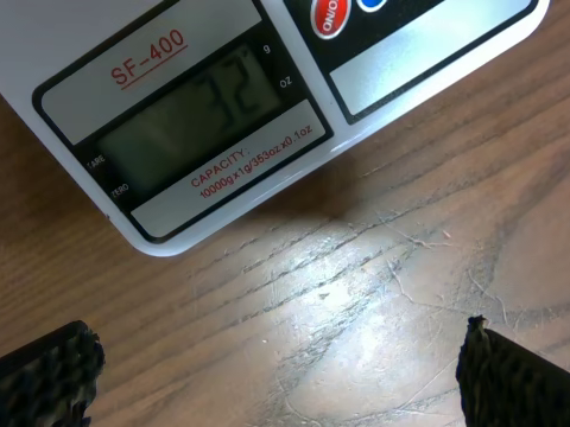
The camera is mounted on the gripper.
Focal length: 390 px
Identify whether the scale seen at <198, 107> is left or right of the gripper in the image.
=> left
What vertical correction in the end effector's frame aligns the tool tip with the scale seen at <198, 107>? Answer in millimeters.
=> up: 51mm
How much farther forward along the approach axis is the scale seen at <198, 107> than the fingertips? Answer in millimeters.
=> ~43mm
